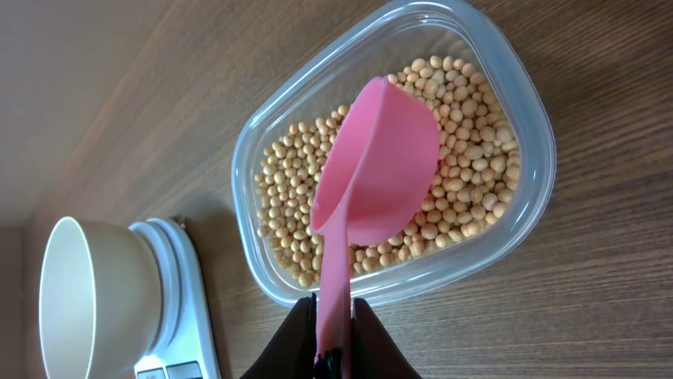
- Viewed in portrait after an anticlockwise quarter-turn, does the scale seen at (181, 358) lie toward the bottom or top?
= bottom
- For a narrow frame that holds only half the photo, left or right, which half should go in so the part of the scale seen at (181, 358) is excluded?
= right
